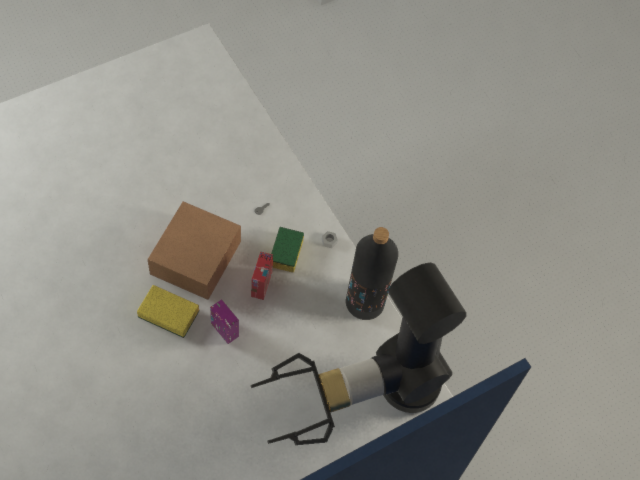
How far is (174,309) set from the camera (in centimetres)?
223.5

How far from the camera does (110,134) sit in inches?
97.55

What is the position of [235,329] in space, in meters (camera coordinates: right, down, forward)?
(-0.179, 0.190, 2.197)

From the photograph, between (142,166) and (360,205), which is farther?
(360,205)

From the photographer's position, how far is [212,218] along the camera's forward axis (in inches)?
90.52

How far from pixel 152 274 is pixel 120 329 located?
0.14 metres

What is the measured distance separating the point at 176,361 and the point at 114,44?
5.251 feet

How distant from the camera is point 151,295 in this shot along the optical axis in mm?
2247

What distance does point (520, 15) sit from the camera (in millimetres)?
3645

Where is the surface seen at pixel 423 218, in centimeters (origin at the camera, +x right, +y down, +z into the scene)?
(32.1, -6.7, 321.3)

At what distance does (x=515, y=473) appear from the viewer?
2.84 m

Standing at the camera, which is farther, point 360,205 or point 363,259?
point 360,205

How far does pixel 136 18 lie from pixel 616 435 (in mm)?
2050

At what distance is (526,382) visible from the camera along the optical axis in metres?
2.97

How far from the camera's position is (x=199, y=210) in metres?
2.31

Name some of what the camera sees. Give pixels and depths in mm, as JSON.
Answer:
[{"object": "sponge", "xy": [168, 311], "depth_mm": 2231}, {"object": "box", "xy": [224, 321], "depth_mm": 2165}]

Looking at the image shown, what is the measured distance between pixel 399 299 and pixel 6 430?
2.895 ft
